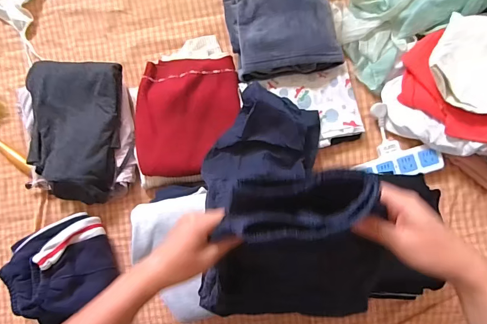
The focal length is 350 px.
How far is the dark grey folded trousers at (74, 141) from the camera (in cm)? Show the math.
Endpoints: (73, 62), (73, 201)
Actual size ≈ 30.2 cm
Size in pixels = 201 − 62 = 139 px
Depth = focal length × actual size ÷ size in pixels = 350 × 30.2 ÷ 139 = 76.0 cm
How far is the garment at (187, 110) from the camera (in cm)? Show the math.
Endpoints: (185, 58), (185, 177)
Actual size ≈ 25.6 cm
Size in pixels = 177 − 58 = 119 px
Depth = focal length × actual size ÷ size in pixels = 350 × 25.6 ÷ 119 = 75.3 cm
